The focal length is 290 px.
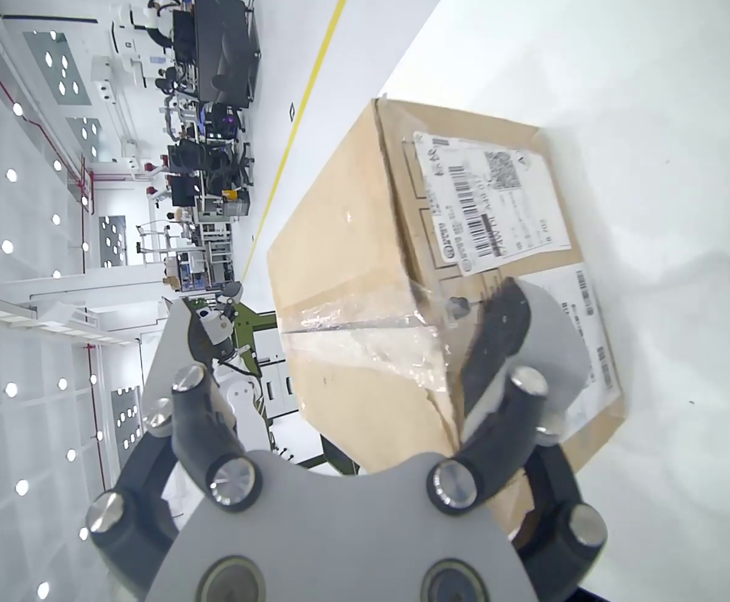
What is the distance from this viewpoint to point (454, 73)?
0.277 metres

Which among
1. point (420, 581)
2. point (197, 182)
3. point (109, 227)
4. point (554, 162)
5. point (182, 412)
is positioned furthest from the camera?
point (109, 227)

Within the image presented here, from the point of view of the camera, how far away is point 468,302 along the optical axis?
0.154m

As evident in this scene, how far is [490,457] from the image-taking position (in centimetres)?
6.4

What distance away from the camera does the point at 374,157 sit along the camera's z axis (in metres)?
0.154

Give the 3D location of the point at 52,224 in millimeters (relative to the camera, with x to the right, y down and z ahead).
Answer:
(-5968, -1441, 4941)

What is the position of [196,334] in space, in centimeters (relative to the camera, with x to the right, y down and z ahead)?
(-6.1, 1.2, 10.4)

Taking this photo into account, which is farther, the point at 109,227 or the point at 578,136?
the point at 109,227

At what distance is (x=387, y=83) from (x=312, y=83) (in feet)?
6.780

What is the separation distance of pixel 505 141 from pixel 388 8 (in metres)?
1.581

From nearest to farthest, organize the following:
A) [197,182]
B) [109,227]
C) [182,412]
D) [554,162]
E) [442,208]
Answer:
[182,412] → [442,208] → [554,162] → [197,182] → [109,227]

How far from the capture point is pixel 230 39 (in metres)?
2.643

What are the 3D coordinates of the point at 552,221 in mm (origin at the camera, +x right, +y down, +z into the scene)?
(133, -56, 203)

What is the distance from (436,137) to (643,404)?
235 mm

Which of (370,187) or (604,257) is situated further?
(604,257)

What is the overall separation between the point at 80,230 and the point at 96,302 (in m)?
1.697

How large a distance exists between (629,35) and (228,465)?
301 mm

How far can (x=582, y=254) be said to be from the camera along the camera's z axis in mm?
219

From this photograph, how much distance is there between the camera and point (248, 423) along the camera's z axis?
0.544 meters

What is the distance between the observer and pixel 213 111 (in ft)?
11.092

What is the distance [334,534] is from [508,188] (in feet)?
0.651

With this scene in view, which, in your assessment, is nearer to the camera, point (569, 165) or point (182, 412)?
point (182, 412)

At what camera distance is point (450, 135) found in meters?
0.164
